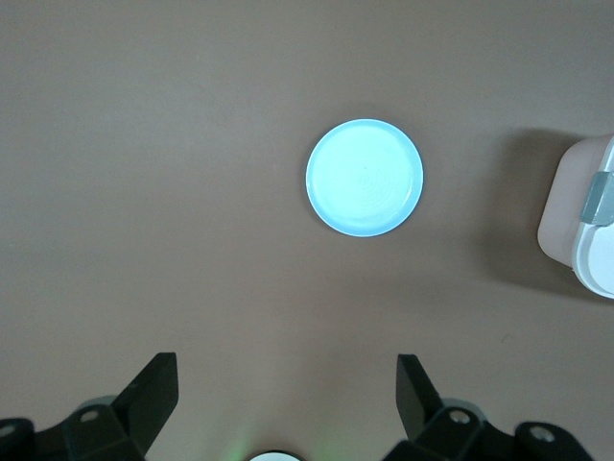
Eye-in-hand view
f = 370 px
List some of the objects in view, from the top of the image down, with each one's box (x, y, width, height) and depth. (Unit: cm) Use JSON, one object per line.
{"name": "light blue round lid", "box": [306, 119, 117, 118], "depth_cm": 60.5}
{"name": "white plastic container", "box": [538, 135, 76, 164], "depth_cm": 49.5}

